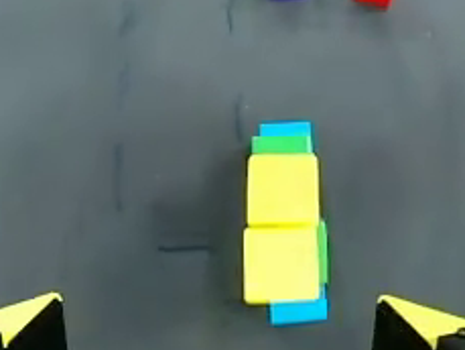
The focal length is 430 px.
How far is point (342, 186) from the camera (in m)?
0.27
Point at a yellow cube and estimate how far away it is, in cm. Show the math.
Location: (281, 257)
Endpoints: (280, 229), (282, 302)
Apparent size = sqrt((282 - 280)^2 + (302 - 229)^2) = 73 px
Real size ≈ 3.0 cm
Distance from the camera = focal length * real size / apparent size = 430 * 3.0 / 73 = 17.7 cm
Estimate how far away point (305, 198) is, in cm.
17.8
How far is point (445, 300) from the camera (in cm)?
23.0
